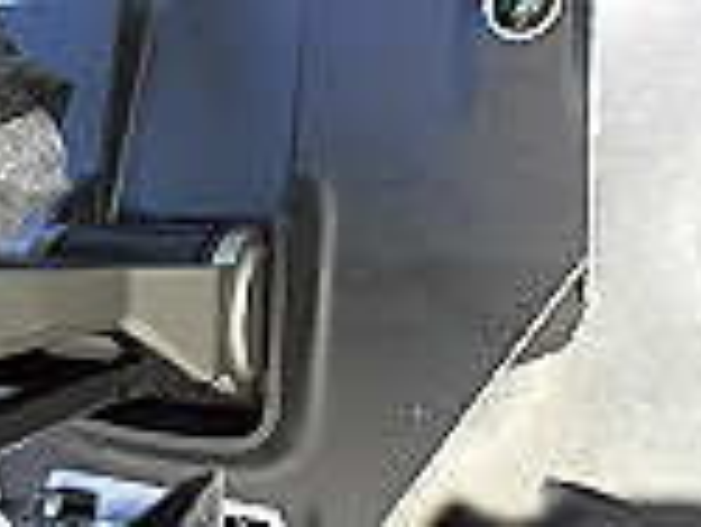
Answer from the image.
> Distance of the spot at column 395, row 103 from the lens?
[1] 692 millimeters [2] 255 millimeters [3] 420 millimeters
[3] 420 millimeters
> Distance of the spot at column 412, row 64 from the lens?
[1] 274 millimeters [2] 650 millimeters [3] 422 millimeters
[3] 422 millimeters
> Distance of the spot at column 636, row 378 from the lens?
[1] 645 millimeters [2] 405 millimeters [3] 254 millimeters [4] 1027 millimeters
[1] 645 millimeters
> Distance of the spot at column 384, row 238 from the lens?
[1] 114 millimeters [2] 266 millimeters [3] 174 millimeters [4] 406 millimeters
[4] 406 millimeters
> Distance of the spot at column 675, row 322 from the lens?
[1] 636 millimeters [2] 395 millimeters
[1] 636 millimeters
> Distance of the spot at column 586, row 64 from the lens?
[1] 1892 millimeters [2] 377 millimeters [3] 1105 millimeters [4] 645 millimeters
[2] 377 millimeters
